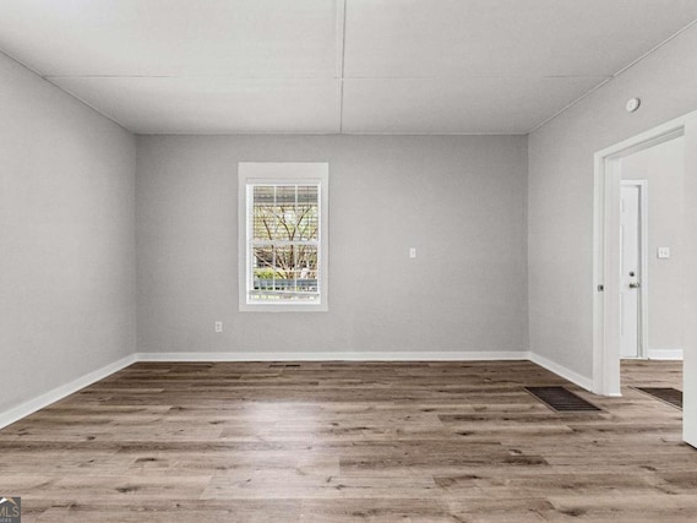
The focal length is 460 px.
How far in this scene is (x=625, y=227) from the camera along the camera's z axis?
5536 mm

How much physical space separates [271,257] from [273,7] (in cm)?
312

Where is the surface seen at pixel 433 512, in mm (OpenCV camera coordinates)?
(393, 1171, 2138)

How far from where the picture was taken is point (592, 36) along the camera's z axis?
3.06m

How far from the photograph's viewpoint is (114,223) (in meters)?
4.75

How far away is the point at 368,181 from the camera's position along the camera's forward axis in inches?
210

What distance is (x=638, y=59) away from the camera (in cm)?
342

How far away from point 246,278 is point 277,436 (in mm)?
2564

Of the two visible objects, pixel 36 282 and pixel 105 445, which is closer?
pixel 105 445

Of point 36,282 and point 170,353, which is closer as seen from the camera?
point 36,282

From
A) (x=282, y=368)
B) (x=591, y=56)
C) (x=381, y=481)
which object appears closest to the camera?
(x=381, y=481)

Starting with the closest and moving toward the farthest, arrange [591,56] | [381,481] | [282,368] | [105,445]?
[381,481] < [105,445] < [591,56] < [282,368]

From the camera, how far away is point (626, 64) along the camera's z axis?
3499mm

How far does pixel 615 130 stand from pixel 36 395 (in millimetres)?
5048

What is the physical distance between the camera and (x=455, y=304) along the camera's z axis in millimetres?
5382

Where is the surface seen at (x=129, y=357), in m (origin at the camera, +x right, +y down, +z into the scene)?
(-2.48, 1.08, 5.08)

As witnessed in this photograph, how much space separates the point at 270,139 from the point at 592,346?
394cm

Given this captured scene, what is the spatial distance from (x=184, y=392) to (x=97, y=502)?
74.6 inches

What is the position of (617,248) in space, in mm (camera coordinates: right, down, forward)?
(2289, -115, 3953)

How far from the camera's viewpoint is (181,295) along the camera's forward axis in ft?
17.2

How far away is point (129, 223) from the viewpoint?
5.08 metres

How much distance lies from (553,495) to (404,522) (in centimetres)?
80
